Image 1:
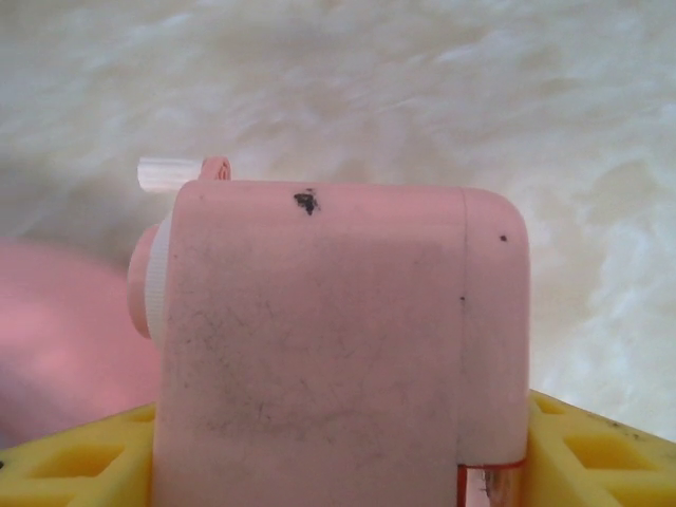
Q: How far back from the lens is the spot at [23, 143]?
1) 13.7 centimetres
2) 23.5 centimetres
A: 2
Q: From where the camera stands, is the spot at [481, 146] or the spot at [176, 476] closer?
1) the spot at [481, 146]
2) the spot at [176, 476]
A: 2
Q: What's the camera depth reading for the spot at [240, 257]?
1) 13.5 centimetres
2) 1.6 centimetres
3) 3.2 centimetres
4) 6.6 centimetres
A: 4
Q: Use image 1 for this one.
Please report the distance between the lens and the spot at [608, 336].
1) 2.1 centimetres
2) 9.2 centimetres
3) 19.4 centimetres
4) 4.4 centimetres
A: 3
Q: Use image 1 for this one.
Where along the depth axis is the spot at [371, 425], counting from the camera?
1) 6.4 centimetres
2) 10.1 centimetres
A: 1
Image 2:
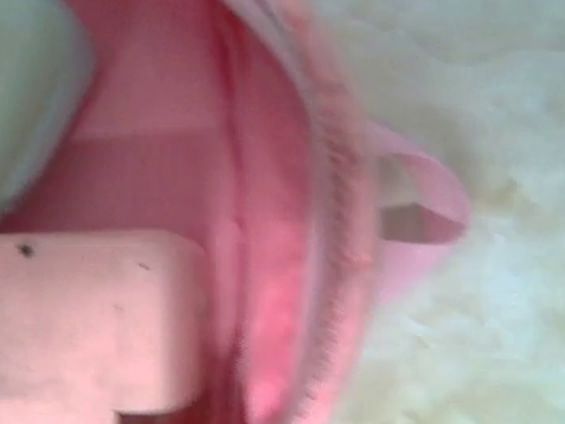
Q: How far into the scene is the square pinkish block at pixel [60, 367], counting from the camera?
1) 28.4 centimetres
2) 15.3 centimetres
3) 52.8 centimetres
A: 2
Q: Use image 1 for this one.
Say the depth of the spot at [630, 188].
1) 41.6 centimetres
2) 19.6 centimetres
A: 2
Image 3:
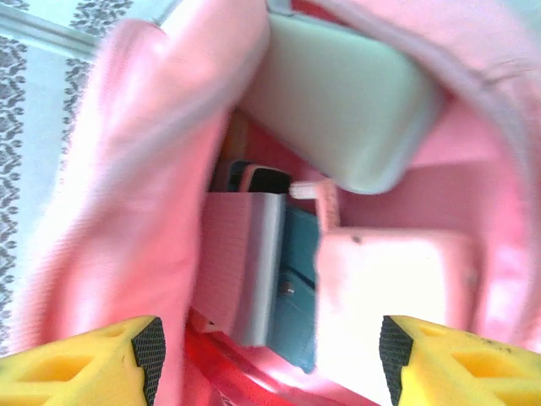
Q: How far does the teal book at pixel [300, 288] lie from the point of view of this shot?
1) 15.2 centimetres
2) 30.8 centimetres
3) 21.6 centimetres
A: 3
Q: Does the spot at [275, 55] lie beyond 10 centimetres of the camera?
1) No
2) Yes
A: 2
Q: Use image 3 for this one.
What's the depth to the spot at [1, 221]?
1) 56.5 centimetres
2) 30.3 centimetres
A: 1
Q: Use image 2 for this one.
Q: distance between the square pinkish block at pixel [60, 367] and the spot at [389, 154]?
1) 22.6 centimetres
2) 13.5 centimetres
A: 2
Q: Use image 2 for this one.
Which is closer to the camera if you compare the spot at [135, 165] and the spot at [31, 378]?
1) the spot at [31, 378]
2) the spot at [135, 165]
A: 1
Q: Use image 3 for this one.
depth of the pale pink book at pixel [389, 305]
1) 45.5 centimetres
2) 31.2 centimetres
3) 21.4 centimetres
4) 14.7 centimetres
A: 4
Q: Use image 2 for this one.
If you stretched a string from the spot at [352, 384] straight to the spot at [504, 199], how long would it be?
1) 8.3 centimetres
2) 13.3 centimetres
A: 1
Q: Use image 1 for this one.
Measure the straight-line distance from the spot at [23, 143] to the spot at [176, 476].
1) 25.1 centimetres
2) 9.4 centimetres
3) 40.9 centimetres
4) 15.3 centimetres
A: 1
